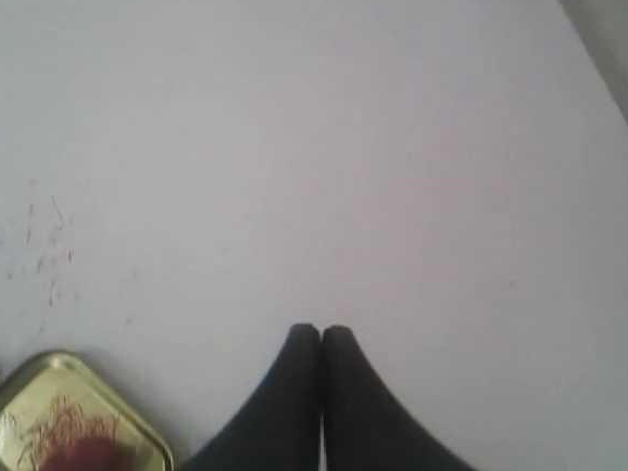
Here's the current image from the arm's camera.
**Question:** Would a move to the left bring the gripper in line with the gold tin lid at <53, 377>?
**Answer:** Yep.

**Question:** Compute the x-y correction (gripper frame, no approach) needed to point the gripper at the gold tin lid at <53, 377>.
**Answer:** It's 0.172 metres left and 0.146 metres down in the gripper's frame.

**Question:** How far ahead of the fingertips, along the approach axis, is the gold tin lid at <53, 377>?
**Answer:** 0.199 metres more.

